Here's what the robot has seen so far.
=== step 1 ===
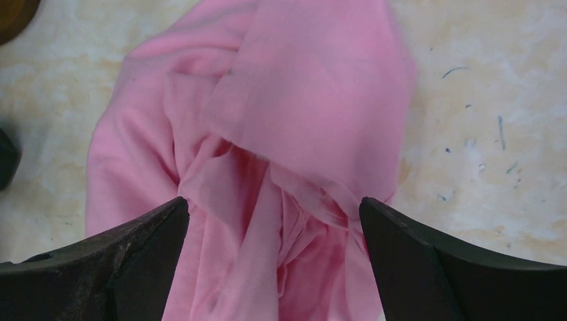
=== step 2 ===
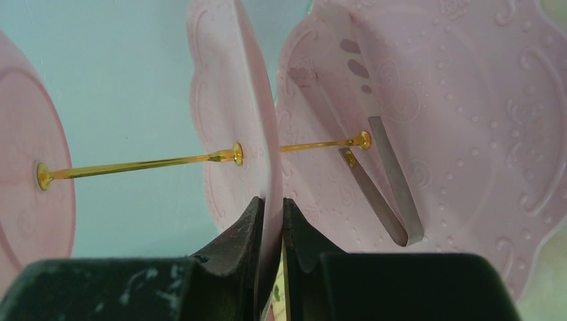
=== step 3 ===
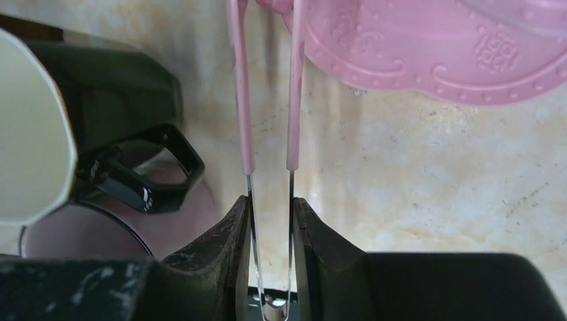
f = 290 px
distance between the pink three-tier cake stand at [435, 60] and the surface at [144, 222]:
18.7 cm
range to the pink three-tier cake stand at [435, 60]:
16.8 cm
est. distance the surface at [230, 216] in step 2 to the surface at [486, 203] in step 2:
14.8 cm
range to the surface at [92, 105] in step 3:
11.8 cm
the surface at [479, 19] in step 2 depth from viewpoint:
15.2 cm
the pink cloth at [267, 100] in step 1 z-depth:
17.4 cm
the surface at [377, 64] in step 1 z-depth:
19.2 cm
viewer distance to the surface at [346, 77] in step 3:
16.7 cm
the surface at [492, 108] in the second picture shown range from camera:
14.8 cm
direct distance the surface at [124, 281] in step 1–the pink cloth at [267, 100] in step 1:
12.0 cm
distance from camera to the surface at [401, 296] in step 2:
3.1 cm
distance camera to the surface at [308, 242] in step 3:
8.8 cm
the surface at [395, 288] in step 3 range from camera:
3.3 cm
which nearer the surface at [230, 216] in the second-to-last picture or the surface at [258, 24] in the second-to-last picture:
the surface at [230, 216] in the second-to-last picture
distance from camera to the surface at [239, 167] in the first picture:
17.9 cm
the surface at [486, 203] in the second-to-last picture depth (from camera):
15.2 cm
